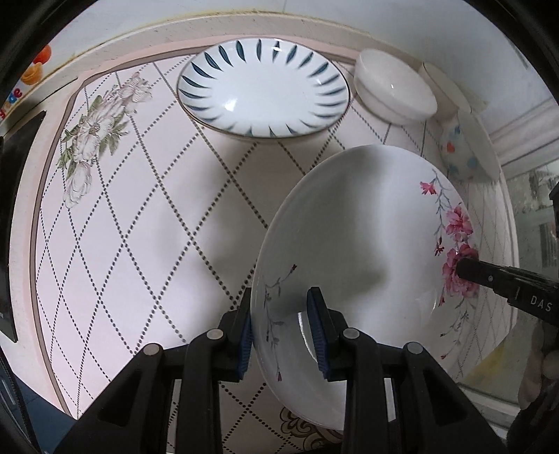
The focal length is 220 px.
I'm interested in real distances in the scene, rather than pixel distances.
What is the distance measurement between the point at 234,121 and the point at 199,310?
0.174 meters

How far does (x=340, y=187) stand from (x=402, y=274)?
9.8cm

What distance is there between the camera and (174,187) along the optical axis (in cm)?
16.5

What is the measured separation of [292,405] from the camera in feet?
0.289

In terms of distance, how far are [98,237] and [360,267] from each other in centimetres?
23.3

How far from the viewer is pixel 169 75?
0.181 metres

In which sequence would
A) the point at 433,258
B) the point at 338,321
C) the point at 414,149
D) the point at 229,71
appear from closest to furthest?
the point at 338,321 → the point at 433,258 → the point at 229,71 → the point at 414,149

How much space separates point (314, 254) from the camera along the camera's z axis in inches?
5.29

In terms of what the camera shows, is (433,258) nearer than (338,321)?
No

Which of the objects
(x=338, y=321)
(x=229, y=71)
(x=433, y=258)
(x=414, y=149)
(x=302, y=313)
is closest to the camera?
(x=338, y=321)

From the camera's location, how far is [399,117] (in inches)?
7.12

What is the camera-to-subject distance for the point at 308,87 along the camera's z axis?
0.204 meters

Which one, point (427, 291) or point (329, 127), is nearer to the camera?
point (427, 291)

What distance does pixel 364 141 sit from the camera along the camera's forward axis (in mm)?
203

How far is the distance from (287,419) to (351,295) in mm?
137

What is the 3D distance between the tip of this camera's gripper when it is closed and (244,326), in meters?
0.050

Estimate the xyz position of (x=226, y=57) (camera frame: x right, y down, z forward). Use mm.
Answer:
(-65, -215, 182)

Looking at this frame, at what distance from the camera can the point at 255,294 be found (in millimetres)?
93

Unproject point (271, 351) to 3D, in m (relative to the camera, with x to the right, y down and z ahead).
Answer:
(-0.005, 0.058, 0.098)

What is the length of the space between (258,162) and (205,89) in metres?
0.109

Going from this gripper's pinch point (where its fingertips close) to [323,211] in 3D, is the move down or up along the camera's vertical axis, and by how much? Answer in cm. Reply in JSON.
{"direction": "up", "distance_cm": 5.1}

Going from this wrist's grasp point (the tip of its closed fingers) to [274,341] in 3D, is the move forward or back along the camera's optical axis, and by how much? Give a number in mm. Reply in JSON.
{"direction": "back", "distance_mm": 27}

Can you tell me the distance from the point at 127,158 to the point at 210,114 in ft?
0.310

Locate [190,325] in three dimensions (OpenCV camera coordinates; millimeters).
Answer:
(-72, 71, 150)

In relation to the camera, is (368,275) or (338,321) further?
(368,275)

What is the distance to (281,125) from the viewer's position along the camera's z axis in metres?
0.189

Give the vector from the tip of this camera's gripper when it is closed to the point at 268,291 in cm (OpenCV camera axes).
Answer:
(-0.6, -0.8, -2.6)
